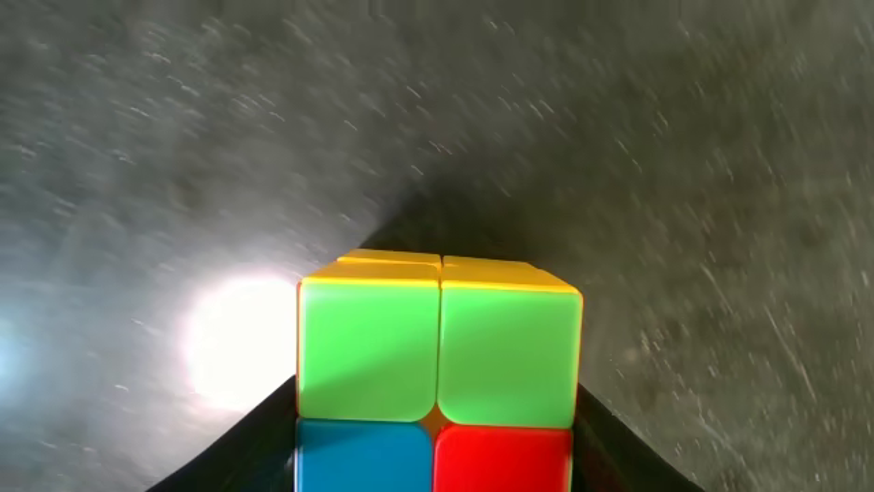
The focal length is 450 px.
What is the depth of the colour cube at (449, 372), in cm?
7.9
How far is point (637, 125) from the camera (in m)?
0.129
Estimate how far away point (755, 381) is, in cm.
13.5
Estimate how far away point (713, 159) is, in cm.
13.1
